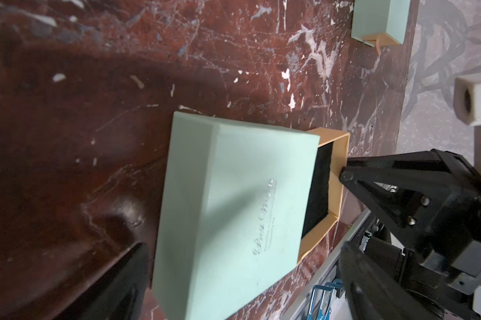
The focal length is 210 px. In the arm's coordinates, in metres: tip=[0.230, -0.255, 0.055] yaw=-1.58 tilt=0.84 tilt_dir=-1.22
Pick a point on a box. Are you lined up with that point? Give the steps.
Box: at (235, 194)
Going straight down, the gripper lands at: (234, 246)
Error right in the picture ≈ 0.001 m
Error up in the picture ≈ 0.024 m
Picture right, in the arm's axes = (cos(yaw), sin(yaw)) = (cos(-1.58), sin(-1.58)) = (-0.009, -1.000)
Picture up, in the arm's axes = (-sin(yaw), cos(yaw)) = (1.000, -0.009)
Move = error right · picture right + error up · picture up = 0.001 · (-0.009, -1.000) + 0.024 · (1.000, -0.009) = (0.024, -0.001) m
New position = tip + move = (0.230, -0.255) + (0.024, -0.001) = (0.254, -0.256) m
Distance to move = √(0.024² + (-0.001)²) = 0.024 m
Lined up (within 0.02 m)? 0.024 ≥ 0.02, so no
